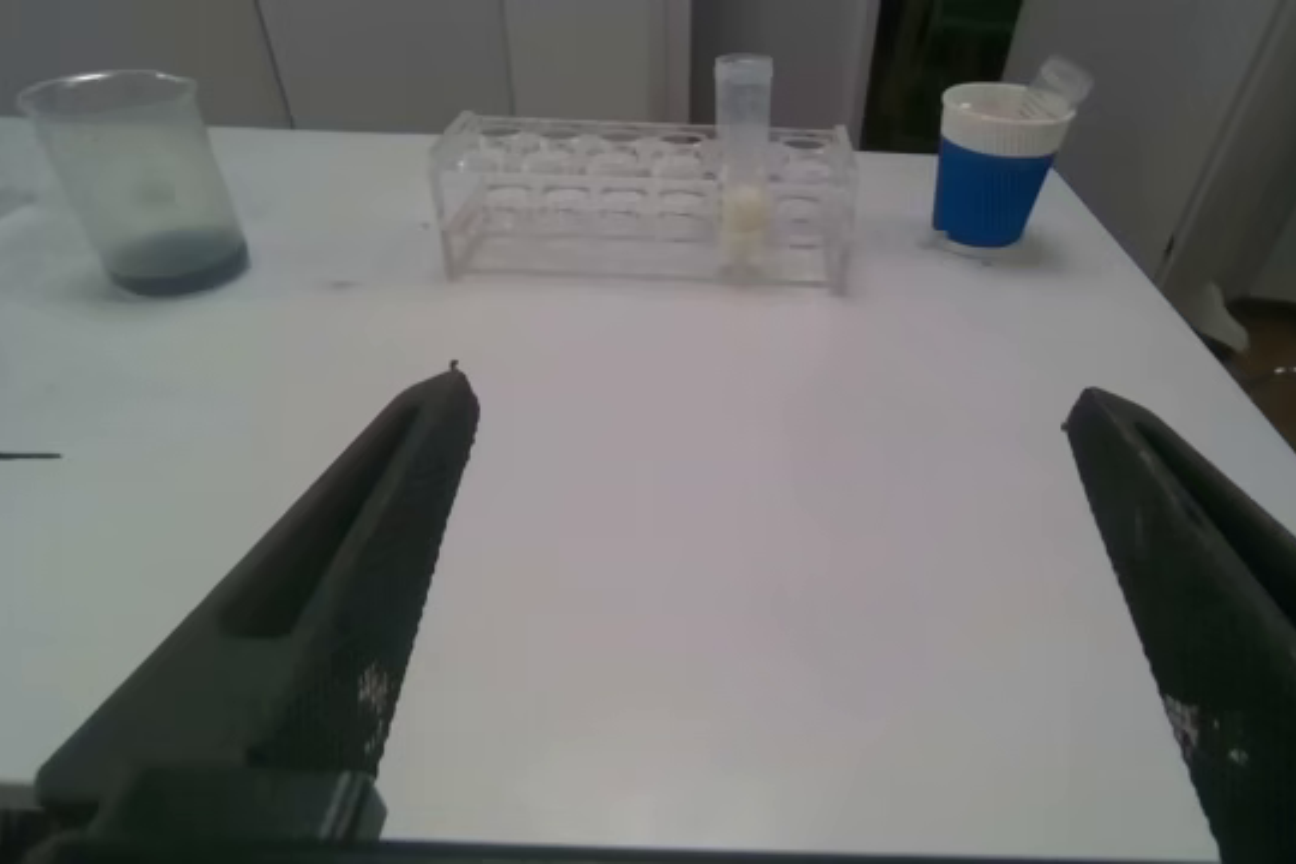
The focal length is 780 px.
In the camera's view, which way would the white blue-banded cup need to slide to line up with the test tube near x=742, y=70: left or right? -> Left.
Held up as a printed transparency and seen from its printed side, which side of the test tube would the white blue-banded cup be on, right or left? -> Right.
